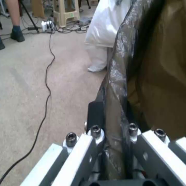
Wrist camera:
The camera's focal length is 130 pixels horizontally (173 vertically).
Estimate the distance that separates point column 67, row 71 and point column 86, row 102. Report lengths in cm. 37.2 cm.
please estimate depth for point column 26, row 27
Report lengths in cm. 202.6 cm.
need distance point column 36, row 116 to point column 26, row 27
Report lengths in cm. 169.1 cm.
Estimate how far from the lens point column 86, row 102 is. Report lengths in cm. 83.9 cm.
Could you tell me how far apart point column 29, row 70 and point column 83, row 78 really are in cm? 49.8 cm.
